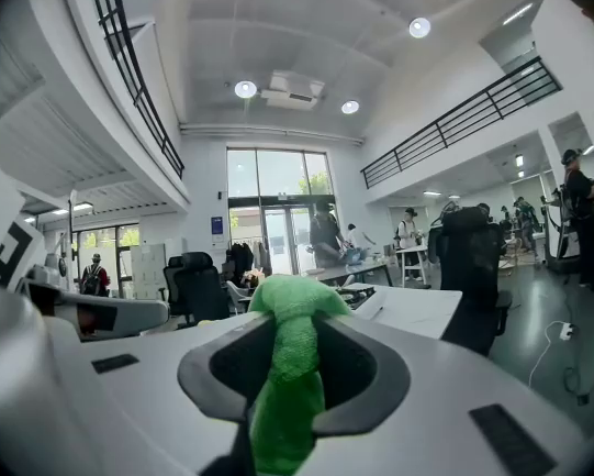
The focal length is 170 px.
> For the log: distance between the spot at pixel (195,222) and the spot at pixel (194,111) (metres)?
about 3.397 metres
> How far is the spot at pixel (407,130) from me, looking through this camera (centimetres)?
about 362.3 centimetres
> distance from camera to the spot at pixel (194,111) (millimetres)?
about 3734 millimetres
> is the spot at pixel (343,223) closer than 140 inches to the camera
no
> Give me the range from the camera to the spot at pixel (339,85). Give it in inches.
about 151.3 inches
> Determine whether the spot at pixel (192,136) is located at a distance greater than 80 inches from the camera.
yes
